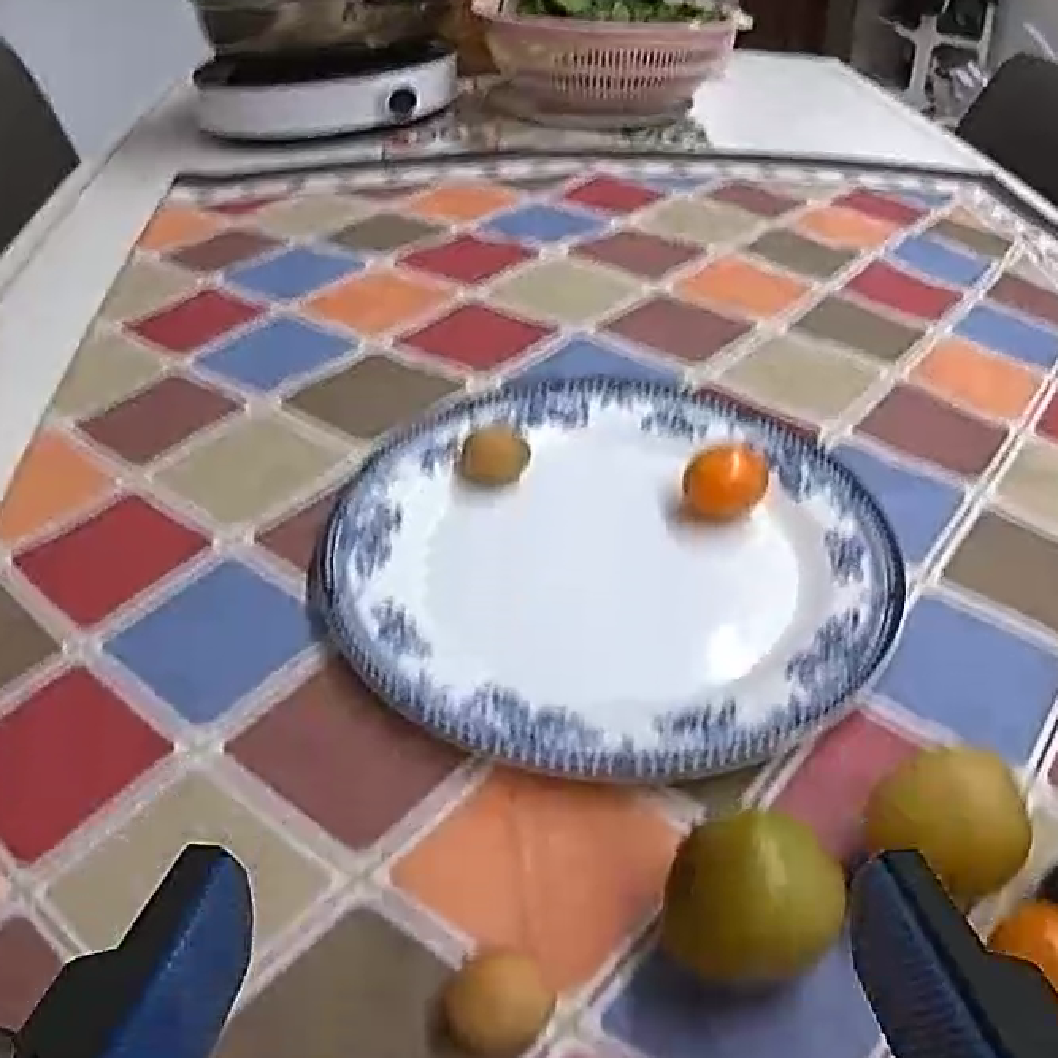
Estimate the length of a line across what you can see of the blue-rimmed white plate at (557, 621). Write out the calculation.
Physical size ≈ 21.7 cm
Opposite edges: (314, 579), (904, 579)
Size in the image = 904 - 314 = 590 px
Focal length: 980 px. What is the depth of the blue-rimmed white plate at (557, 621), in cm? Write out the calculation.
Distance from the camera = focal length × physical size / size in the image = 980 × 21.7 / 590 = 36.0 cm
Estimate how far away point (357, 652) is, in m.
0.319
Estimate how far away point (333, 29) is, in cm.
69.6
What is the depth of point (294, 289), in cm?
54.7
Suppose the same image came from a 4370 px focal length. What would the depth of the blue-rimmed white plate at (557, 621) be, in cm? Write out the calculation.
Distance from the camera = focal length × physical size / size in the image = 4370 × 21.7 / 590 = 160.7 cm
